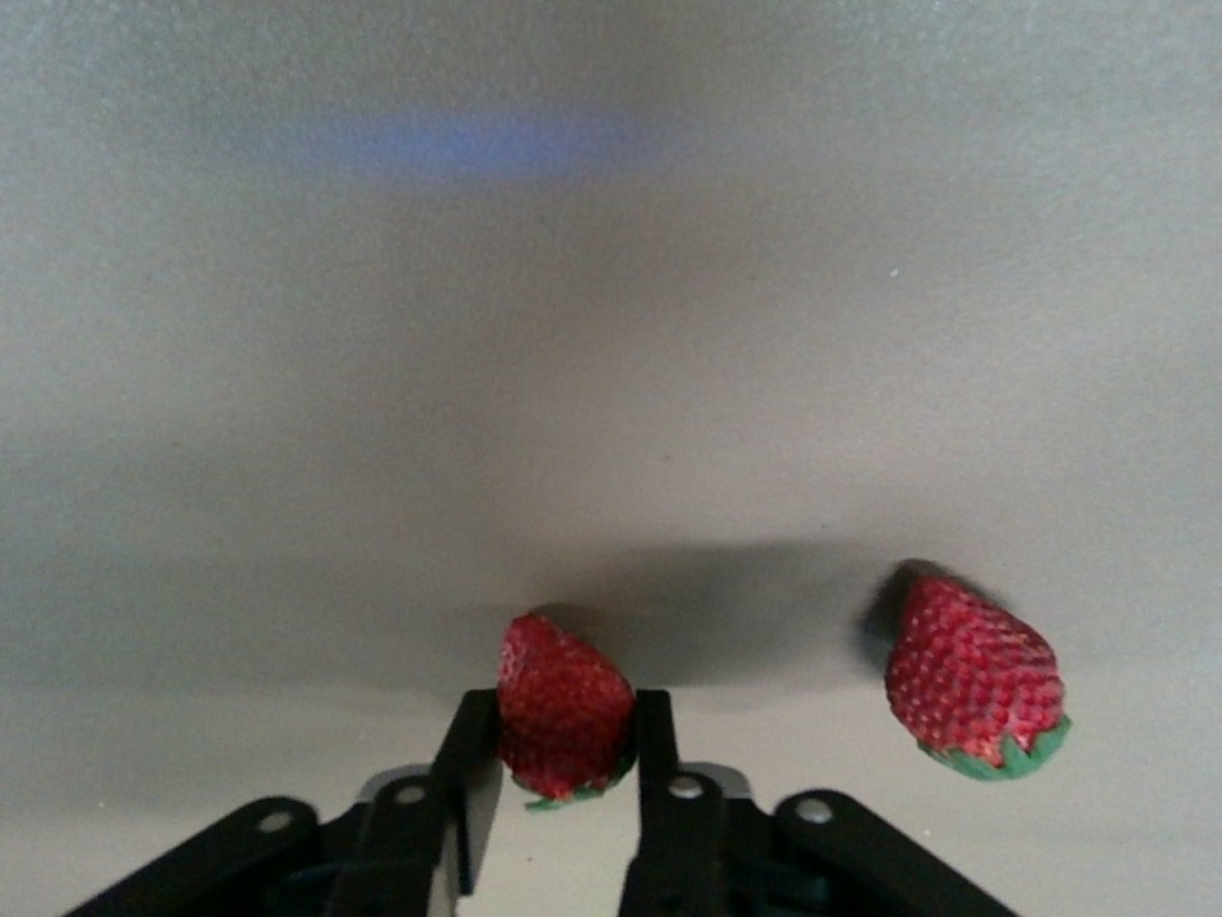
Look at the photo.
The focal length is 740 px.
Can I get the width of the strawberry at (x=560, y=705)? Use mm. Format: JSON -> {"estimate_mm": 27}
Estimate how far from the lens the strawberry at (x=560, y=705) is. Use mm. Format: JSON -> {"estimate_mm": 142}
